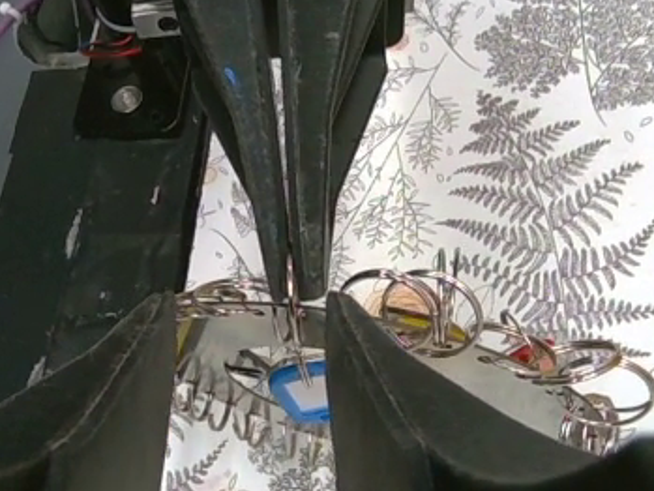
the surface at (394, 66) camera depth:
42.2 centimetres
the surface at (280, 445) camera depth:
34.1 centimetres
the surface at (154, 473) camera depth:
11.6 centimetres
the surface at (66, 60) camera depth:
46.5 centimetres
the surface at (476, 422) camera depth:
8.5 centimetres
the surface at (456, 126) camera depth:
39.9 centimetres
